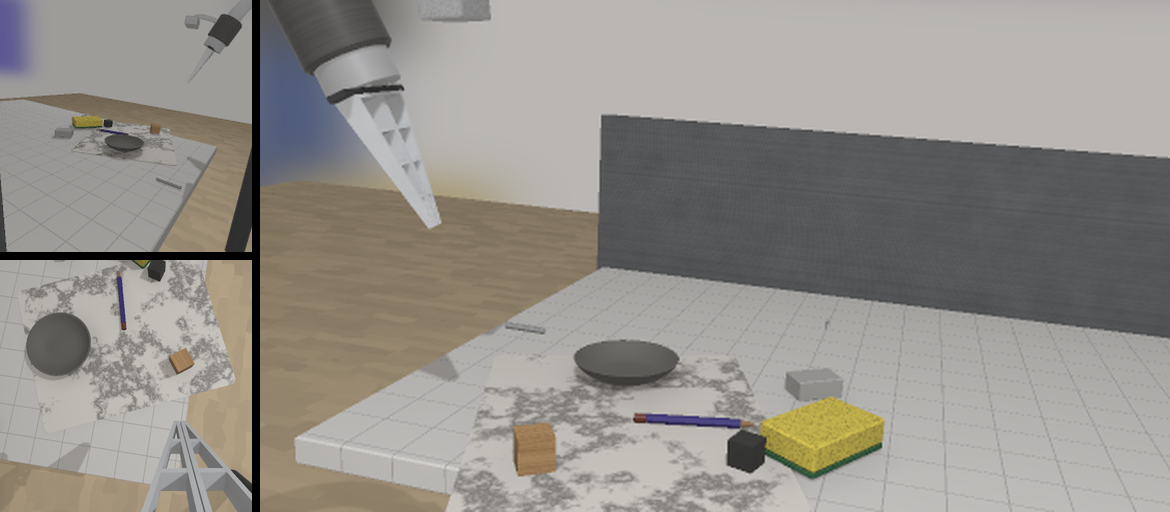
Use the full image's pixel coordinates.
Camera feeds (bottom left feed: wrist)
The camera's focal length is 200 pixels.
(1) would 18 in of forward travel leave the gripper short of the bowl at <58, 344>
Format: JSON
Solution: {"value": false}
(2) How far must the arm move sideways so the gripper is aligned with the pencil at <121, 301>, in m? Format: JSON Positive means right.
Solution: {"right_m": -0.084}
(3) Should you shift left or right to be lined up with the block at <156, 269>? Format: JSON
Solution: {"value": "left"}
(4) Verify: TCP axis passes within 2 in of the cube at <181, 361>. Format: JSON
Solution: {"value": true}
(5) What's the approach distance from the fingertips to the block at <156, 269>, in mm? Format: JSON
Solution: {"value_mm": 282}
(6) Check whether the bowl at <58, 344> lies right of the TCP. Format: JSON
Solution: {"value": false}
